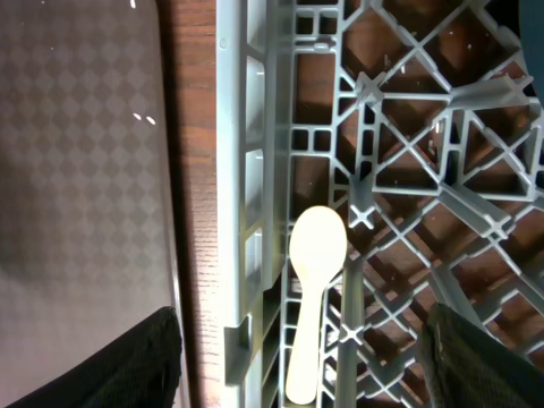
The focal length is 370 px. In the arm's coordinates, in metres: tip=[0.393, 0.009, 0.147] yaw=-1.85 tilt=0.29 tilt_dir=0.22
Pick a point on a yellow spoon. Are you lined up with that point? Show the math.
Yellow spoon: pixel (317, 243)
Going straight down, the gripper lands at: (325, 229)
Offset right in the picture ~ -0.004 m
Offset up in the picture ~ -0.009 m
Picture right, in the arm's axes = (cos(yaw), sin(yaw)) = (cos(-1.85), sin(-1.85)) = (-0.276, -0.961)
Picture up, in the arm's axes = (-sin(yaw), cos(yaw)) = (0.961, -0.276)
Move = offset right * picture right + offset up * picture up = -0.004 * (-0.276, -0.961) + (-0.009) * (0.961, -0.276) = (-0.008, 0.006) m
Target = tip + move = (0.393, 0.009) + (-0.008, 0.006) = (0.385, 0.015) m
Length of the move = sqrt((-0.008)**2 + 0.006**2) = 0.010 m
Lined up (within 0.02 m)? 0.010 < 0.02, so yes
